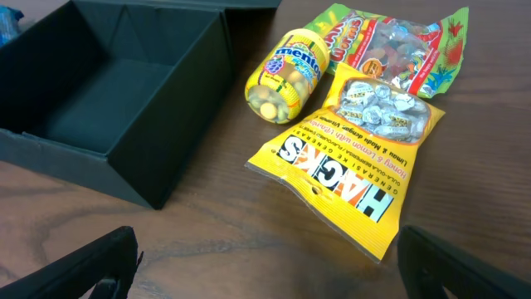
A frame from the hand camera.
Input: With x increasing rightward, is the step dx from the dark teal-green matte box at (117, 70) to the image centre positive?
Output: Yes
Input: If you read the photo like a line of Hebrew text, does the dark teal-green matte box at (117, 70) come before or after the middle?
Output: After
